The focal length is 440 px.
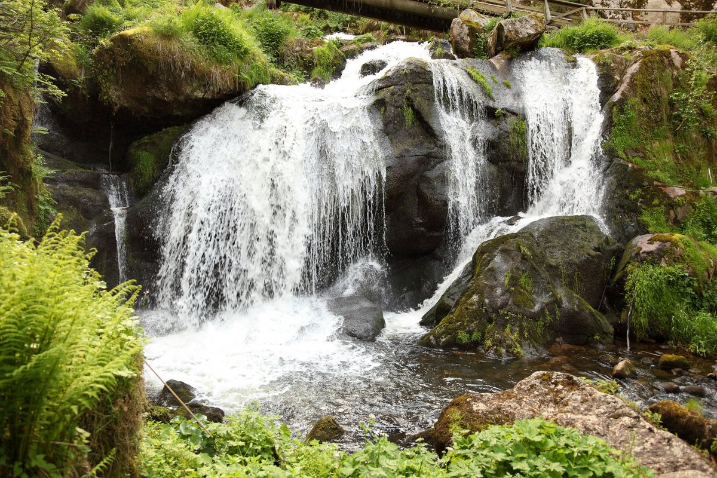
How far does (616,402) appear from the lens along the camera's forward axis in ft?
13.6

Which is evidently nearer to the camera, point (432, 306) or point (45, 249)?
point (45, 249)

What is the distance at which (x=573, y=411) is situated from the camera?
422 cm

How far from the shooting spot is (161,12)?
11719 millimetres

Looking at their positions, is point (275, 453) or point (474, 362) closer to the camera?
point (275, 453)

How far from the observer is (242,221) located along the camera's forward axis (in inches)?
421

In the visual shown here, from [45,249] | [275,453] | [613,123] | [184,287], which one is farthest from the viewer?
[613,123]

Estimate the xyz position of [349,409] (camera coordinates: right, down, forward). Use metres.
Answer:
(-0.12, 2.29, 5.95)

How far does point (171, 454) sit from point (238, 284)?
714 centimetres

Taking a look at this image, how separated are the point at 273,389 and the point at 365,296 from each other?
180 inches

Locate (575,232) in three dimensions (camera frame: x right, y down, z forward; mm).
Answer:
(4810, -139, 9836)

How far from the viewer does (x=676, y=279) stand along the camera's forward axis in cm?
874

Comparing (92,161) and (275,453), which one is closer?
(275,453)

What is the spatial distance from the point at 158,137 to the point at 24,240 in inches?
204

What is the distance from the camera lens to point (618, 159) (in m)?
11.4

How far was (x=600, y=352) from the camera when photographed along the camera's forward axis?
7984 mm

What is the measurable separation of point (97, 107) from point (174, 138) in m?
1.98

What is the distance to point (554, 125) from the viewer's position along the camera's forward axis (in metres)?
12.5

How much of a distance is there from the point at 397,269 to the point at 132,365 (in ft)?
29.8

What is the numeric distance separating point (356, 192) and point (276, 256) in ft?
8.38

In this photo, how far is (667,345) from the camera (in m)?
8.35

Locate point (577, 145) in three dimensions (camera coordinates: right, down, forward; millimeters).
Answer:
(6113, -2610, 12398)

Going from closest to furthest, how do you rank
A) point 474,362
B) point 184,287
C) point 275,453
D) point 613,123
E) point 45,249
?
point 45,249, point 275,453, point 474,362, point 184,287, point 613,123
